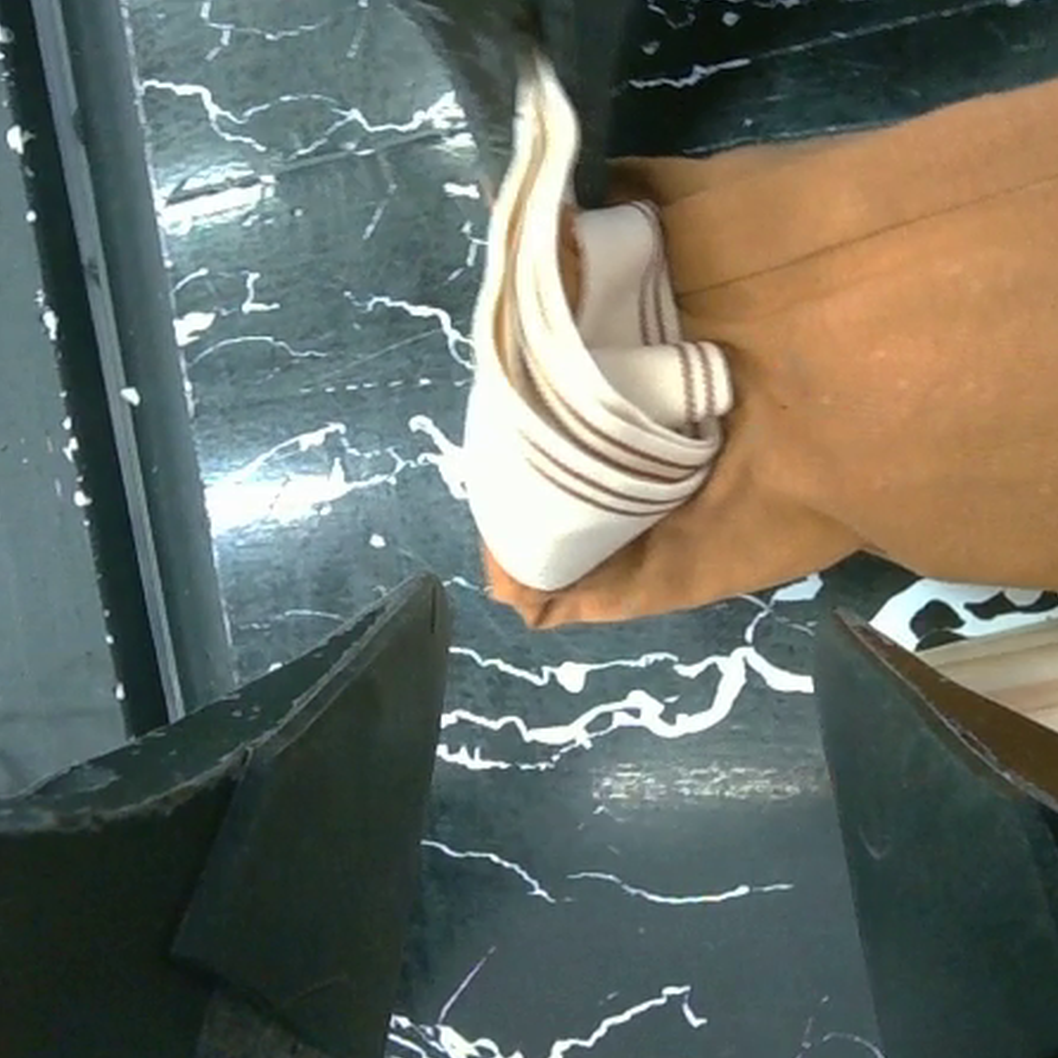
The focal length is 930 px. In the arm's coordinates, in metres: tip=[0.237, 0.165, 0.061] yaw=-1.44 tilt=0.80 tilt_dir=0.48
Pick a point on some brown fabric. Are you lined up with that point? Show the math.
Brown fabric: at (1044, 333)
Where the gripper would land if lowered vertically: (680, 588)
Error right in the picture ≈ 0.063 m
Error up in the picture ≈ 0.047 m
Picture right, in the arm's axes = (cos(yaw), sin(yaw)) = (cos(-1.44), sin(-1.44)) = (0.130, -0.991)
Picture up, in the arm's axes = (-sin(yaw), cos(yaw)) = (0.991, 0.130)
Move = error right × picture right + error up × picture up = 0.063 × (0.130, -0.991) + 0.047 × (0.991, 0.130) = (0.055, -0.056) m
Goal = tip + move = (0.237, 0.165) + (0.055, -0.056) = (0.292, 0.109) m
Distance to move = √(0.055² + (-0.056)²) = 0.078 m
Lined up (within 0.02 m)? 0.078 ≥ 0.02, so no
